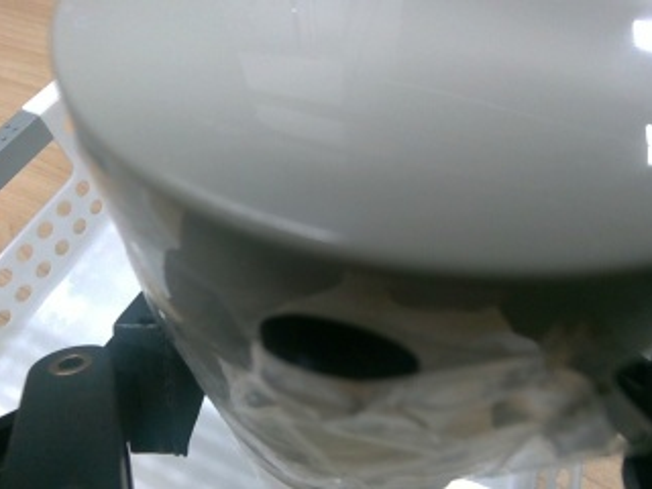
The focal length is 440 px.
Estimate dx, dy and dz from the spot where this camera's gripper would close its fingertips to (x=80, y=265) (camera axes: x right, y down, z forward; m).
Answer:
(-0.135, 0.003, 0.117)

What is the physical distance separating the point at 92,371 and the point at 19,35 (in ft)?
1.296

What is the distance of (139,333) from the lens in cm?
7.4

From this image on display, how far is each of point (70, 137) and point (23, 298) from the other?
0.080 metres

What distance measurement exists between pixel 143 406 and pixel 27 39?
384mm

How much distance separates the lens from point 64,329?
0.211 meters

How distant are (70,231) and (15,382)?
2.95 inches

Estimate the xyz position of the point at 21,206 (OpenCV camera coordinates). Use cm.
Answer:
(-17.9, -2.2, 25.3)

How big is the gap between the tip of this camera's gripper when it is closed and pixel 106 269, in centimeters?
16.8

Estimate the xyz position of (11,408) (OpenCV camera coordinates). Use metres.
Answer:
(-0.140, 0.073, 0.190)

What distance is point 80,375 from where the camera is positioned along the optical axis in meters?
0.061

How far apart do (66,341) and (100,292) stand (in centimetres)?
2.8

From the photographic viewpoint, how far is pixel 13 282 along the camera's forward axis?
198mm

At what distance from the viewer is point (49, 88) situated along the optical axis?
19.6cm

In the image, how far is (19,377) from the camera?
0.649ft

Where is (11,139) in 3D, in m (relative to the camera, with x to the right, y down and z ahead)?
(-0.131, -0.044, 0.179)

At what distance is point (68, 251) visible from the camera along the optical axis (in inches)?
8.79

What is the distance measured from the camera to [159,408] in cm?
7.4

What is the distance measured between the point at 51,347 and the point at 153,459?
7.5 centimetres

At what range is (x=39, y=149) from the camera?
19.3 centimetres
